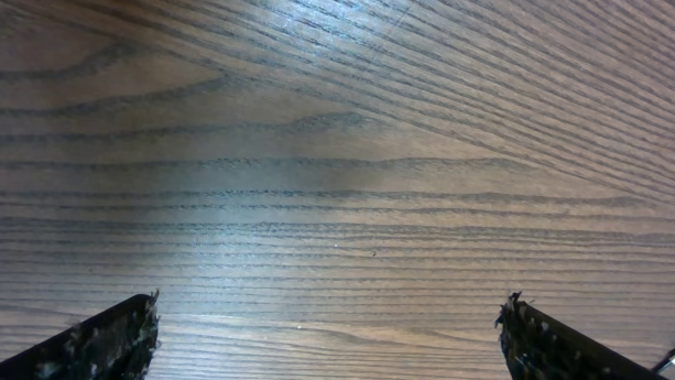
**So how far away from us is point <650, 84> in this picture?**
The depth is 0.170 m.

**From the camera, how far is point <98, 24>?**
Maybe 0.109 m.

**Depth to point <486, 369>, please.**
Approximately 0.272 m.

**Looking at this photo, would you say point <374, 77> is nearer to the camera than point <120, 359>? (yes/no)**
No

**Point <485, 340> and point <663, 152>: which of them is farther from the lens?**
It's point <485, 340>.

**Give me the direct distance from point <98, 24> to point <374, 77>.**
I'd say 0.093 m.

